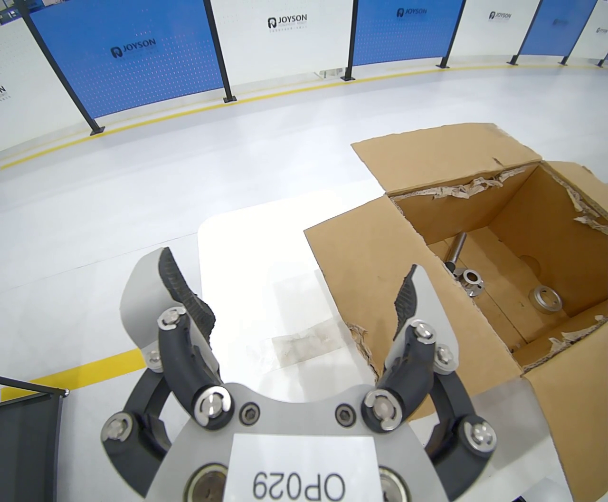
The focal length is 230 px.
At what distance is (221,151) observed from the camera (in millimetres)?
1814

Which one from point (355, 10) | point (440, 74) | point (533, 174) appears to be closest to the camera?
point (533, 174)

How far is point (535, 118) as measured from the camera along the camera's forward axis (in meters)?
2.032

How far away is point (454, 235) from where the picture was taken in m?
0.452

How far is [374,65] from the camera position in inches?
101.32

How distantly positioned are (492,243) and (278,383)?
19.21 inches

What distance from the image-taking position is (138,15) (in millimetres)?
1673

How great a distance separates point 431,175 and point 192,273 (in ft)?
3.714

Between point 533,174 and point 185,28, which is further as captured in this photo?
point 185,28

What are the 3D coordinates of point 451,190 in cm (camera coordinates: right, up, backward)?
(23.1, 9.7, -32.7)

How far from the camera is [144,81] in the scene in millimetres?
2046

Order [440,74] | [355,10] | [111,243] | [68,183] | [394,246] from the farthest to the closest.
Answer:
[440,74]
[355,10]
[68,183]
[111,243]
[394,246]

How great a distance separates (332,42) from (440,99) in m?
1.277

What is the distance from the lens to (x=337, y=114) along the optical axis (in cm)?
208.8

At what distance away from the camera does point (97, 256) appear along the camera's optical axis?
1.253m

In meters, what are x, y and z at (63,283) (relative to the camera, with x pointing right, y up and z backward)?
(-1.248, -0.144, -1.158)

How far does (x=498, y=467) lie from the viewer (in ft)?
0.862

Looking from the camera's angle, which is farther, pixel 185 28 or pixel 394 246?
pixel 185 28

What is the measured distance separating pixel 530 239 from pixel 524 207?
59 mm

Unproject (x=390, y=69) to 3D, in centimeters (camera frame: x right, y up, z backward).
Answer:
(117.4, 229.2, -266.3)

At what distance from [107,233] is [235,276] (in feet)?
4.627

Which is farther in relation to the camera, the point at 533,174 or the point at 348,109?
the point at 348,109

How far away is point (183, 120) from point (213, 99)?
461 millimetres
